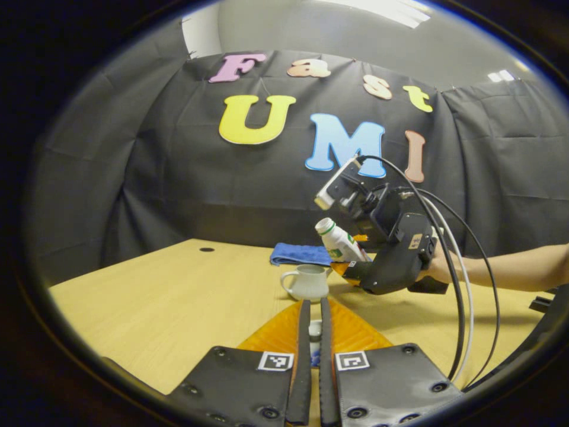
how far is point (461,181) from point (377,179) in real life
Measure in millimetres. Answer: 545 mm
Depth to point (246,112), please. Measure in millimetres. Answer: 787 mm
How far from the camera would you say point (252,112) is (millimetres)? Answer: 794 mm
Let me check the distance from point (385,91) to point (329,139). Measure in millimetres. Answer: 554 mm
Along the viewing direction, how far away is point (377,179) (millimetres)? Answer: 753 mm
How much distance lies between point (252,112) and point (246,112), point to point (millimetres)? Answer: 32 mm
